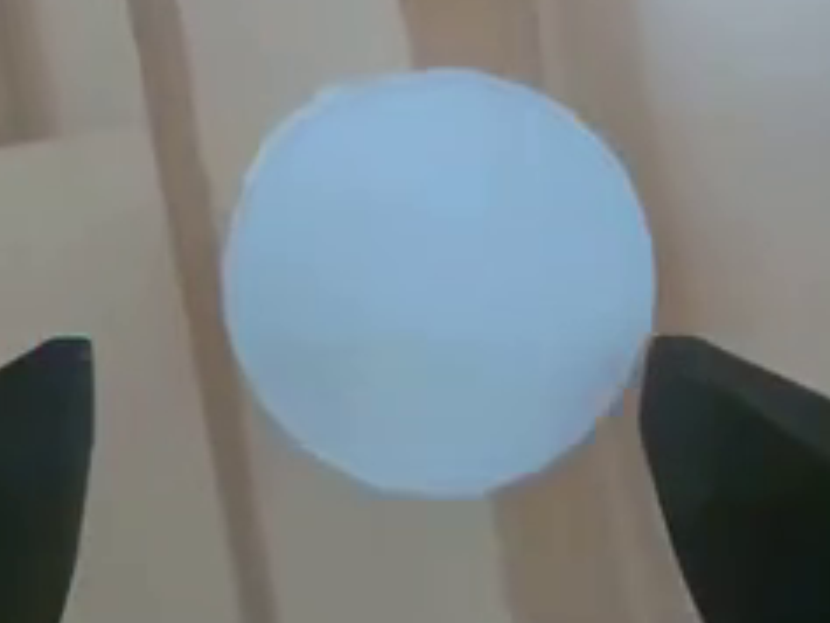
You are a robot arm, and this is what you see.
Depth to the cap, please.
Approximately 12.0 cm.

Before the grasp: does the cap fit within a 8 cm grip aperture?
Yes.

